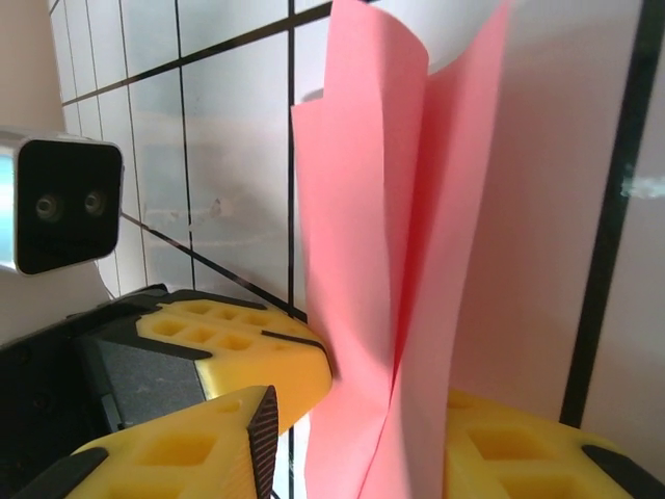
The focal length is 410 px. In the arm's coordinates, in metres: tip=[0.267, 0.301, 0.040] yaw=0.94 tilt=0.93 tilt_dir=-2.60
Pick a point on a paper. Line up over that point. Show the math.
Paper: pixel (393, 142)
Where the gripper would land: (388, 385)
Error right in the image: about 0.004 m
Error up in the image: about 0.059 m
Image right, in the arm's axes = (cos(yaw), sin(yaw)) = (cos(0.94), sin(0.94)) = (0.590, 0.808)
Image up, in the arm's axes = (-sin(yaw), cos(yaw)) = (-0.808, 0.590)
Move = error right * image right + error up * image up = 0.004 * (0.590, 0.808) + 0.059 * (-0.808, 0.590) = (-0.045, 0.038) m
Goal = tip + move = (0.267, 0.301) + (-0.045, 0.038) = (0.222, 0.339) m
Distance to move = sqrt((-0.045)^2 + 0.038^2) = 0.059 m
Lined up to begin with (within 0.02 m)? 0.059 >= 0.02, so no
